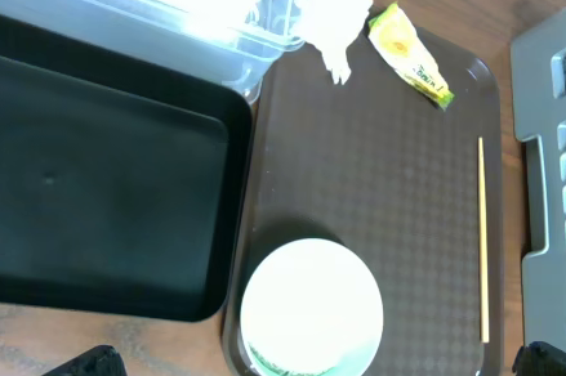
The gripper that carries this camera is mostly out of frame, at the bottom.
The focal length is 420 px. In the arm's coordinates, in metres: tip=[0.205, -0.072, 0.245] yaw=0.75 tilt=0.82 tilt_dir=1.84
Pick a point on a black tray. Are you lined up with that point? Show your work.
Black tray: at (75, 147)
Going straight down, the gripper lands at: (165, 333)
Gap right in the image ≈ -0.079 m
Gap up in the image ≈ 0.135 m
Image right, in the arm's axes = (cos(yaw), sin(yaw)) = (cos(0.75), sin(0.75)) = (0.732, 0.682)
Image up, in the arm's axes = (-sin(yaw), cos(yaw)) = (-0.682, 0.732)
Move = gap right · image right + gap up · image up = -0.079 · (0.732, 0.682) + 0.135 · (-0.682, 0.732) = (-0.150, 0.045) m
Goal = tip + move = (0.205, -0.072) + (-0.150, 0.045) = (0.055, -0.027) m
Distance to move = √((-0.150)² + 0.045²) = 0.157 m
Lined up (within 0.02 m)? 0.157 ≥ 0.02, so no
